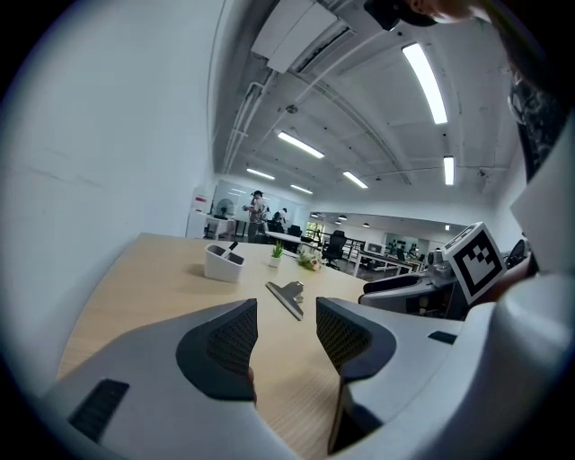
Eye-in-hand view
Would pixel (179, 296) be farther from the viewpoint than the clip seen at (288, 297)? no
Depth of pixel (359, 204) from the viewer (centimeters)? It's roughly 493.3 cm from the lens.
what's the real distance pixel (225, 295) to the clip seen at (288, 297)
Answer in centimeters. Approximately 17.1 cm.
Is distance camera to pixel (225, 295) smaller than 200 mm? no
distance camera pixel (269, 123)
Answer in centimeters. It's roughly 315.2 cm from the lens.
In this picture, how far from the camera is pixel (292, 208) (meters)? Depth: 5.603 m.
